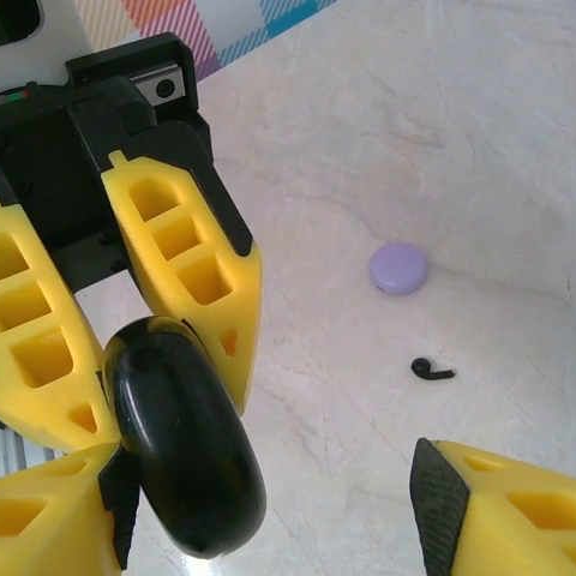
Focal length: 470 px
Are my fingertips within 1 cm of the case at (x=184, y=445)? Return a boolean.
False
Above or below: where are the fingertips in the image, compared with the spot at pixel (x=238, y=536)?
Above.
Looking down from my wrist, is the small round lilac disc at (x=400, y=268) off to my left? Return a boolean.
False
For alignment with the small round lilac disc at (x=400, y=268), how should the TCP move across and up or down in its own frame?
Right by 0.111 m, then down by 0.091 m.
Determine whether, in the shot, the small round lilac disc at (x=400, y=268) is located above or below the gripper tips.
Above.
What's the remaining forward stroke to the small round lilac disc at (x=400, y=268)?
Around 0.306 m.
